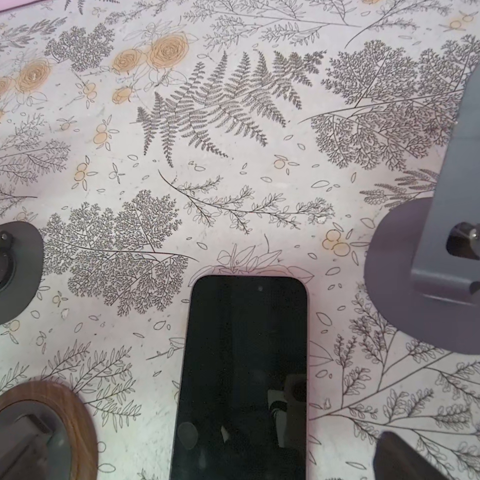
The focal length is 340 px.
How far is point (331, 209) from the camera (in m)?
0.217
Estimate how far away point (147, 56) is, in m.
0.311
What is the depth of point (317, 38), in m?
0.269
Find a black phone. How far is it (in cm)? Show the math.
Position in the image: (237, 475)
Edges: (176, 422), (304, 424)
Size in the image = √((304 − 176)² + (424 − 422)²) = 128 px
Physical size ≈ 7.0 cm
Depth = focal length × physical size ÷ size in the image = 340 × 7.0 ÷ 128 = 18.6 cm
